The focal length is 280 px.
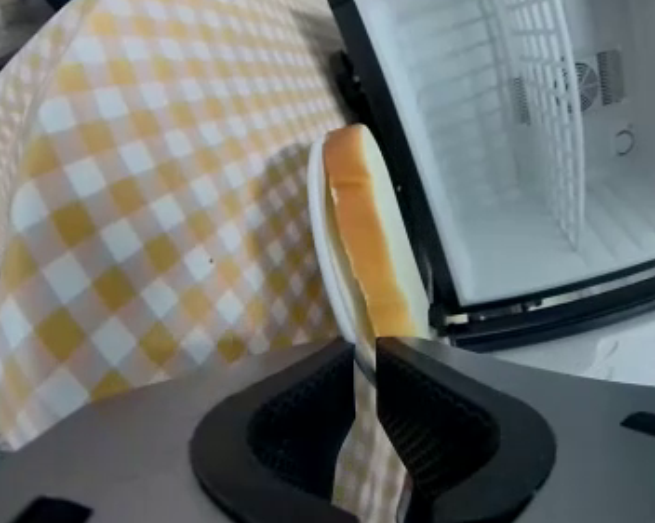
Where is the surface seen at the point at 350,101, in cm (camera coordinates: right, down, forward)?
(2.2, -16.5, 25.9)

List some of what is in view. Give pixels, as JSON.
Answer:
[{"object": "plate", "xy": [324, 216]}]

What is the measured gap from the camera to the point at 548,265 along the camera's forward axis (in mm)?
316

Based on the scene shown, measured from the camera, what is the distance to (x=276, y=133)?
153mm

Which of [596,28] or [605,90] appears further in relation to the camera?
[605,90]

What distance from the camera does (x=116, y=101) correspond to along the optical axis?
2.93 inches

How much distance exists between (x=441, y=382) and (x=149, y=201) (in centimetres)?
10.6

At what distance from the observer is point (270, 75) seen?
15.6cm

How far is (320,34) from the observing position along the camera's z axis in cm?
24.0

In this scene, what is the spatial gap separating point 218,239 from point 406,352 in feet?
0.273

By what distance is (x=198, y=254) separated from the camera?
101mm

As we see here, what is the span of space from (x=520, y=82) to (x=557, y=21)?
18.4 centimetres

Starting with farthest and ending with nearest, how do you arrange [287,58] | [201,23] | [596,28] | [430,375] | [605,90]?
[605,90] → [596,28] → [287,58] → [201,23] → [430,375]

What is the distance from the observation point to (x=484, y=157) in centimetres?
40.3

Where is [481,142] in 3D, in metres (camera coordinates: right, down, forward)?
(0.249, -0.187, 0.387)

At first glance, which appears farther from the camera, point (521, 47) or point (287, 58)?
point (521, 47)

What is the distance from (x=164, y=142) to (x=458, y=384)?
0.125m

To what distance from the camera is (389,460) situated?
0.198m
